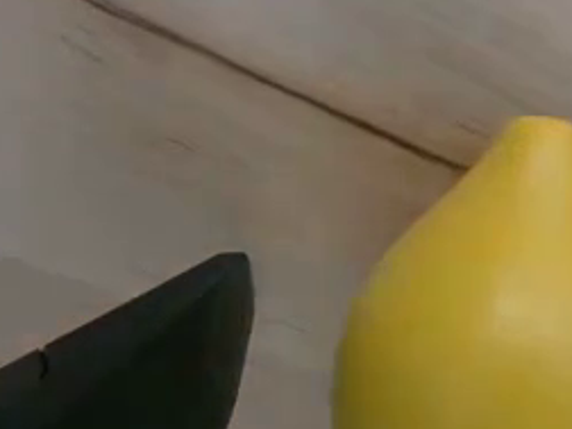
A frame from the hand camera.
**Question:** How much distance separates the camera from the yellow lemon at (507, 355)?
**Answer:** 80 mm

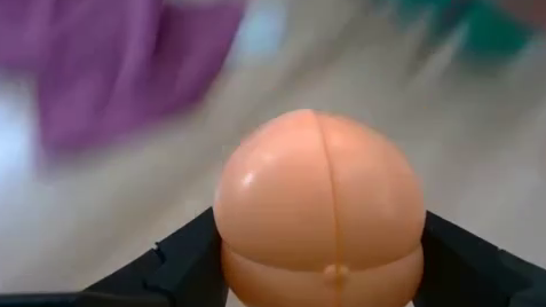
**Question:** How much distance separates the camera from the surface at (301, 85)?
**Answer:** 258 mm

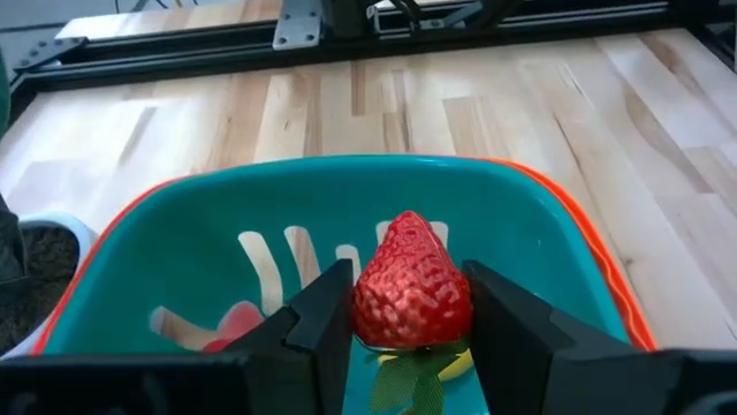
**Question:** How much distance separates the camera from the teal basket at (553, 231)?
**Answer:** 168 mm

